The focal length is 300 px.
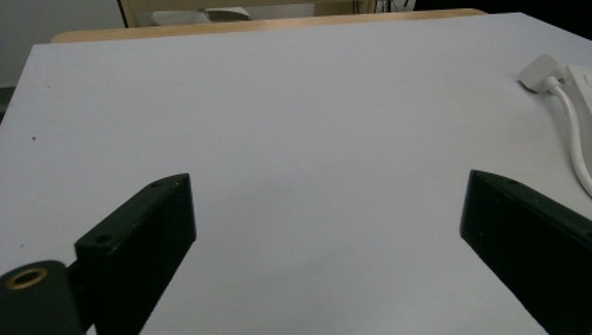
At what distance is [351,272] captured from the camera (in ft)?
0.572

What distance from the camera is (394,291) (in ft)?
0.554

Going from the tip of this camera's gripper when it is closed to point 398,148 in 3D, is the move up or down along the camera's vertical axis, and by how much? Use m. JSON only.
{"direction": "up", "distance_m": 0.024}

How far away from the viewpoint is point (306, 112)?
289 millimetres

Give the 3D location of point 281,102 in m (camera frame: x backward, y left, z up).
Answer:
(-0.297, 0.015, 0.064)

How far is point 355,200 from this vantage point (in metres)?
0.215

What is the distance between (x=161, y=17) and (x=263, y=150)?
171.5cm

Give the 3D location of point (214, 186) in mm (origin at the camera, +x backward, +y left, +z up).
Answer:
(-213, 58, -13)

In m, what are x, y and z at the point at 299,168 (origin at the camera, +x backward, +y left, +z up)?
(-0.233, -0.002, 0.000)

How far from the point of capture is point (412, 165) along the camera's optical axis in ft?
0.808

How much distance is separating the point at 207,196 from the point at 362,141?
0.137 m

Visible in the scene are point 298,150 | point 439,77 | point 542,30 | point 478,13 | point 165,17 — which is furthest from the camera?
point 165,17

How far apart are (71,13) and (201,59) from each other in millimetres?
1090

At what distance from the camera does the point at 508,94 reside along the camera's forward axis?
0.346 metres

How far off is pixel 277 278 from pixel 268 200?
0.185 ft

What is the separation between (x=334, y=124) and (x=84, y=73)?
0.855 ft

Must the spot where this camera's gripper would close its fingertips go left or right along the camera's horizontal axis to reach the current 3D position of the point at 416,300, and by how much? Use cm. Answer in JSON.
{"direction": "right", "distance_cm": 5.7}

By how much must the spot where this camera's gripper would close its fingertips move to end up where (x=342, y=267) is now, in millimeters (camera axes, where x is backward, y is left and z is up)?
(-63, -18, -51)

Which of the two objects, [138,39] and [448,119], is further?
[138,39]

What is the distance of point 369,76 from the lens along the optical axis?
351 mm

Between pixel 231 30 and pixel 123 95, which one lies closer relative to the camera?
pixel 123 95

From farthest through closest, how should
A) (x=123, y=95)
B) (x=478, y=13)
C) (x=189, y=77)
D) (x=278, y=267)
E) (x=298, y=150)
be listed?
(x=478, y=13)
(x=189, y=77)
(x=123, y=95)
(x=298, y=150)
(x=278, y=267)

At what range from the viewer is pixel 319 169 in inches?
9.21

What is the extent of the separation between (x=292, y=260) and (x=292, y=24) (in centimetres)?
41.6

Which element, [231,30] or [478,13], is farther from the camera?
[478,13]

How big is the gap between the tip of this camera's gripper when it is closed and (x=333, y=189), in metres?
0.108

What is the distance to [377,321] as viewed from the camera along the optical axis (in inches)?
6.15
